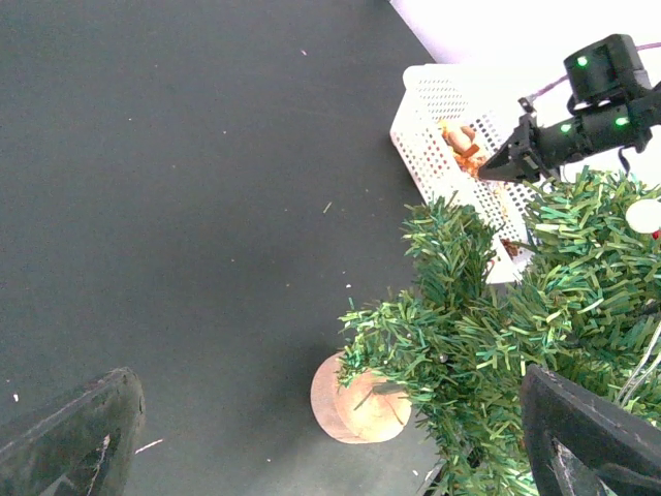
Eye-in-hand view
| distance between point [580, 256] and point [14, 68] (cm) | 53.6 |
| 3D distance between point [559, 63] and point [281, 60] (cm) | 51.0 |
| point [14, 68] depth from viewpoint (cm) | 41.7 |
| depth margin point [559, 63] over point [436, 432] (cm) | 44.3 |
